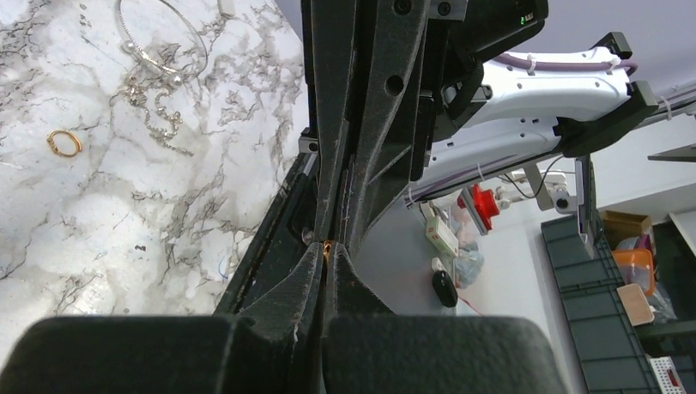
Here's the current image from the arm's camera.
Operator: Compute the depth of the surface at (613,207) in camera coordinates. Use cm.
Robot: 274.6 centimetres.
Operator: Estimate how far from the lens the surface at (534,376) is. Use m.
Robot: 0.030 metres.
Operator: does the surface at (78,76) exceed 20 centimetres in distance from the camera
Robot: Yes.
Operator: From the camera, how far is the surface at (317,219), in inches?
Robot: 6.2 inches.
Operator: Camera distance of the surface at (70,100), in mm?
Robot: 306 millimetres.
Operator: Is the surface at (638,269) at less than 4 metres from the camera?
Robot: Yes.
